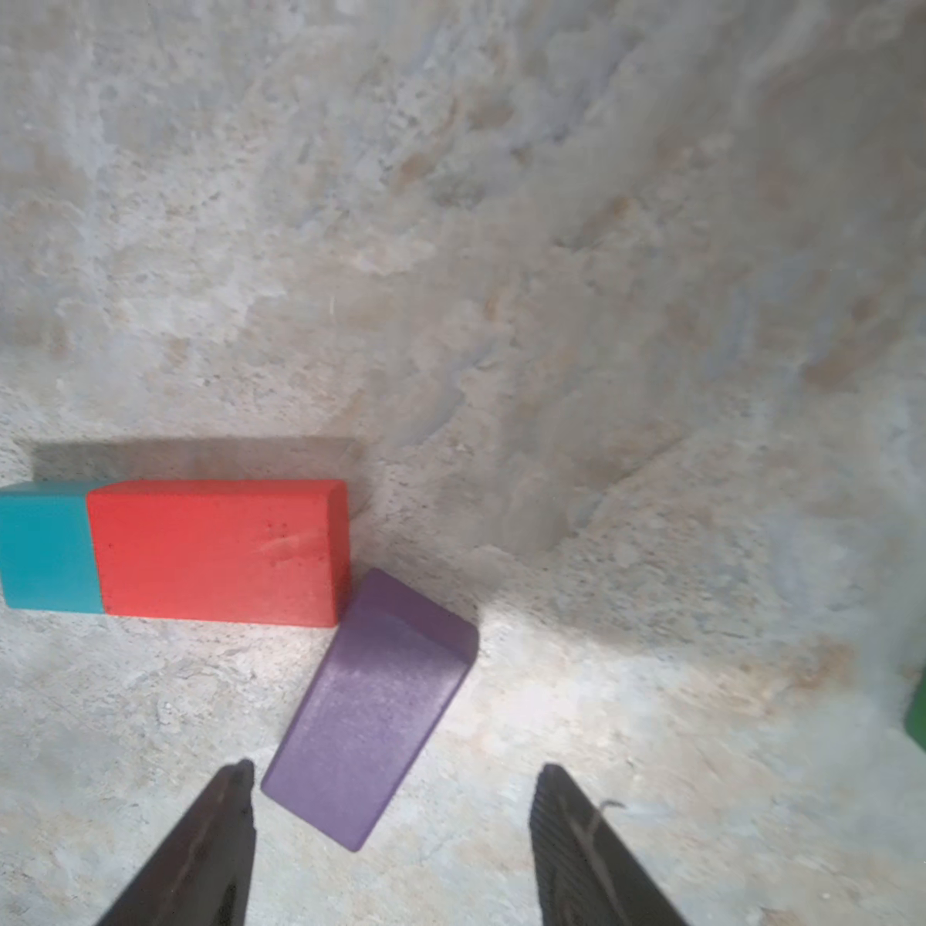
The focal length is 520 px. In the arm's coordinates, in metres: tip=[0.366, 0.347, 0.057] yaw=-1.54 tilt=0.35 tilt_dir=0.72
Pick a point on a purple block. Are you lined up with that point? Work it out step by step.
Purple block: pixel (403, 650)
Going straight down, the gripper lands at: (417, 704)
Offset right in the picture ≈ -0.004 m
Offset up in the picture ≈ 0.012 m
Picture right, in the arm's axes = (cos(yaw), sin(yaw)) = (cos(-1.54), sin(-1.54)) = (0.031, -1.000)
Picture up, in the arm's axes = (-sin(yaw), cos(yaw)) = (1.000, 0.031)
Move = offset right * picture right + offset up * picture up = -0.004 * (0.031, -1.000) + 0.012 * (1.000, 0.031) = (0.012, 0.004) m
Target = tip + move = (0.366, 0.347) + (0.012, 0.004) = (0.378, 0.351) m
Length of the move = sqrt(0.012^2 + 0.004^2) = 0.013 m
Lined up (within 0.02 m)? 0.013 < 0.02, so yes
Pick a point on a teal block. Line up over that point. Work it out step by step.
Teal block: pixel (37, 512)
Going straight down, the gripper lands at: (417, 704)
Offset right in the picture ≈ -0.096 m
Offset up in the picture ≈ 0.037 m
Picture right, in the arm's axes = (cos(yaw), sin(yaw)) = (cos(-1.54), sin(-1.54)) = (0.031, -1.000)
Picture up, in the arm's axes = (-sin(yaw), cos(yaw)) = (1.000, 0.031)
Move = offset right * picture right + offset up * picture up = -0.096 * (0.031, -1.000) + 0.037 * (1.000, 0.031) = (0.034, 0.097) m
Target = tip + move = (0.366, 0.347) + (0.034, 0.097) = (0.400, 0.444) m
Length of the move = sqrt(0.034^2 + 0.097^2) = 0.103 m
Lined up already (within 0.02 m)? 0.103 >= 0.02, so no
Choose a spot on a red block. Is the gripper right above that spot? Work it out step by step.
Red block: pixel (207, 551)
Going straight down, the gripper lands at: (417, 704)
Offset right in the picture ≈ -0.050 m
Offset up in the picture ≈ 0.031 m
Picture right, in the arm's axes = (cos(yaw), sin(yaw)) = (cos(-1.54), sin(-1.54)) = (0.031, -1.000)
Picture up, in the arm's axes = (-sin(yaw), cos(yaw)) = (1.000, 0.031)
Move = offset right * picture right + offset up * picture up = -0.050 * (0.031, -1.000) + 0.031 * (1.000, 0.031) = (0.029, 0.051) m
Target = tip + move = (0.366, 0.347) + (0.029, 0.051) = (0.395, 0.398) m
Length of the move = sqrt(0.029^2 + 0.051^2) = 0.059 m
Lined up (within 0.02 m)? 0.059 >= 0.02, so no
